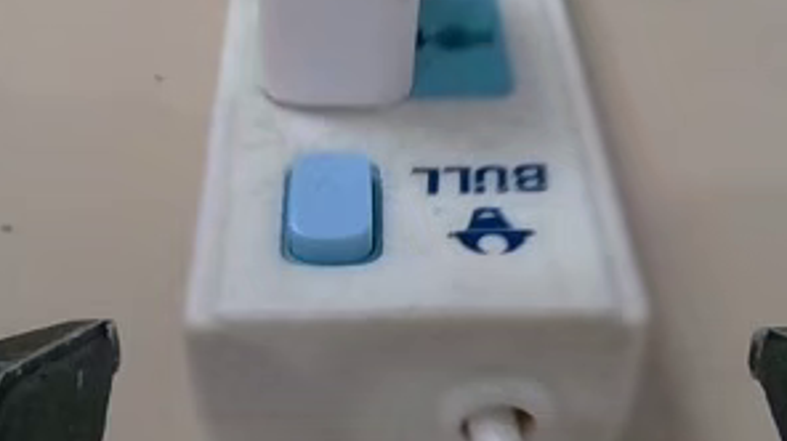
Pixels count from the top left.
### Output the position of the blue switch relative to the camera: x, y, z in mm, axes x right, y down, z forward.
-3, -8, 135

